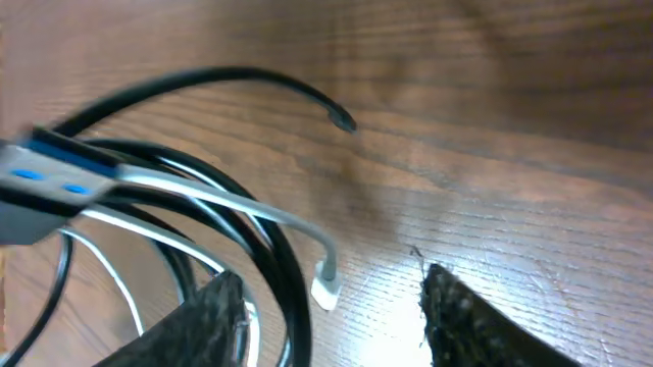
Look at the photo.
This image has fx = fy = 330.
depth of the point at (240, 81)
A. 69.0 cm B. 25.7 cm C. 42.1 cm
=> B. 25.7 cm
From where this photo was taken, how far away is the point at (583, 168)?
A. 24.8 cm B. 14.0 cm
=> B. 14.0 cm
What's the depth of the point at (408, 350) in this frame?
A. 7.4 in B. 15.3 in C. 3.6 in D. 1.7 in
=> A. 7.4 in
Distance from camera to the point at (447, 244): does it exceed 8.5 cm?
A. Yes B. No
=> A. Yes
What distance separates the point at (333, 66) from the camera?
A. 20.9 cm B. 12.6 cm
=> A. 20.9 cm
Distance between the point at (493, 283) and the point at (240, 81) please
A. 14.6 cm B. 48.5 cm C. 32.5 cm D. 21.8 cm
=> D. 21.8 cm
